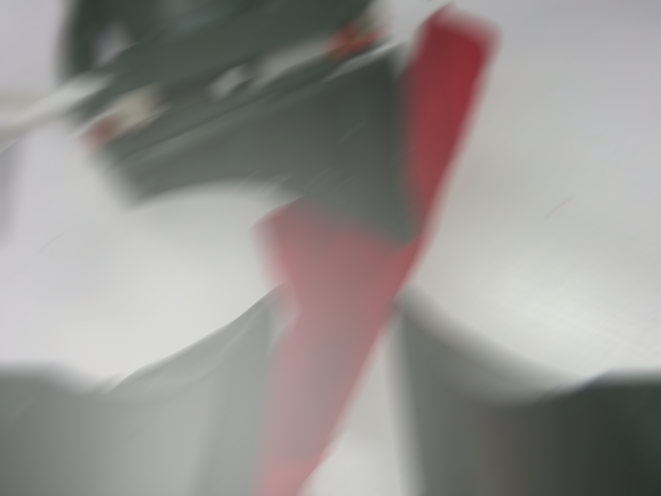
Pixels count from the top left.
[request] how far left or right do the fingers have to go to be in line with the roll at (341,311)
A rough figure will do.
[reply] I'd say 4 millimetres to the right.
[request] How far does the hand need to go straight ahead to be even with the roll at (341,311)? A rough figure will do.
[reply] 17 millimetres in the pointing direction.
